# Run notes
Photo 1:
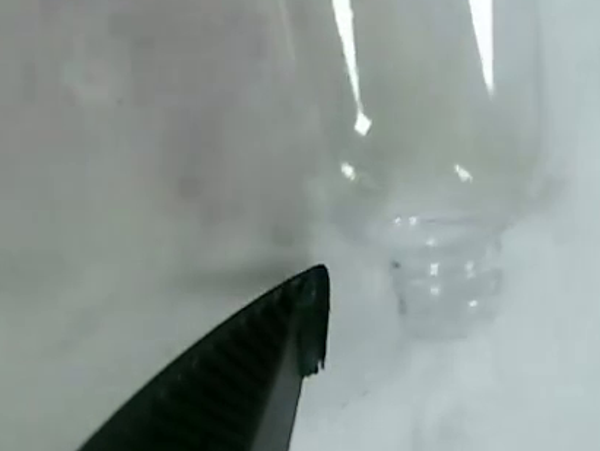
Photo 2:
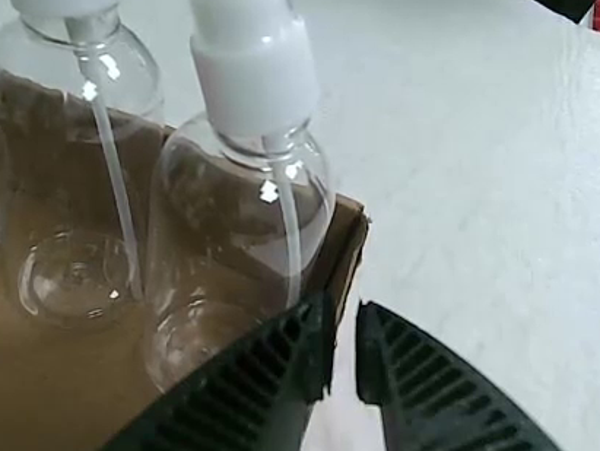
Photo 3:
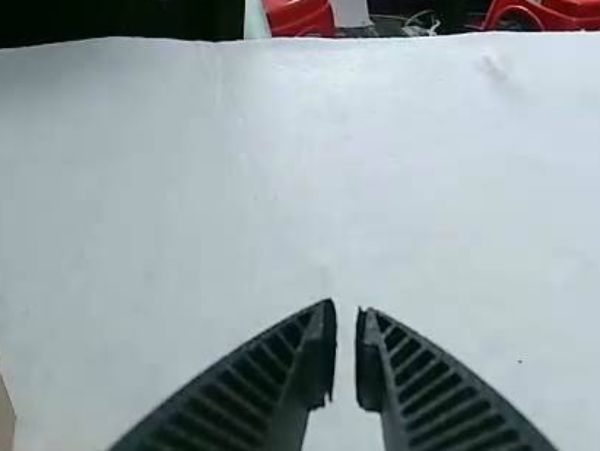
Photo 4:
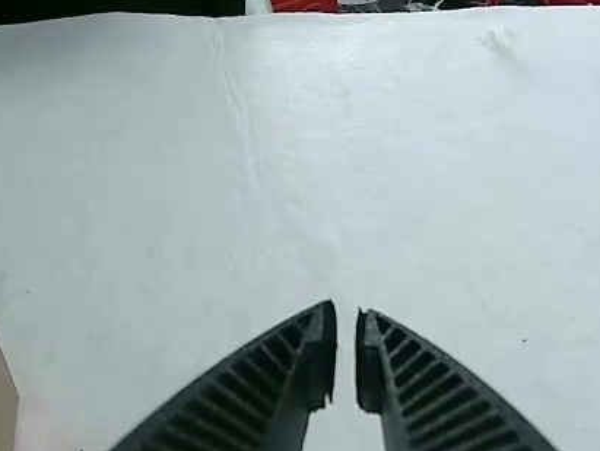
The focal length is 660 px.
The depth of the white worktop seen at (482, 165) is 33 centimeters.
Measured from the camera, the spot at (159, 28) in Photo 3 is 56 centimeters away.
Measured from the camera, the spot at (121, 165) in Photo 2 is 17 centimeters away.
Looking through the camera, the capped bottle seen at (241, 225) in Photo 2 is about 15 centimeters away.
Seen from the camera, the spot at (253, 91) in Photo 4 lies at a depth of 38 centimeters.
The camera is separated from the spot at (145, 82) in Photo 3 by 41 centimeters.
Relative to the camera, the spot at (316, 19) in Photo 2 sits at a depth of 35 centimeters.
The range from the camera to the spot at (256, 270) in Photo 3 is 29 centimeters.
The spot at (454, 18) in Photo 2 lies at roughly 38 centimeters from the camera.
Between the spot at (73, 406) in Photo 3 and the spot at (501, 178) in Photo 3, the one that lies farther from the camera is the spot at (501, 178) in Photo 3.
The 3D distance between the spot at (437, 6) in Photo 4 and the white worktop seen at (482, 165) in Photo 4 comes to 168 centimeters.
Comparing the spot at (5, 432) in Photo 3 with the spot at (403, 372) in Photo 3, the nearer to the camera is the spot at (403, 372) in Photo 3.
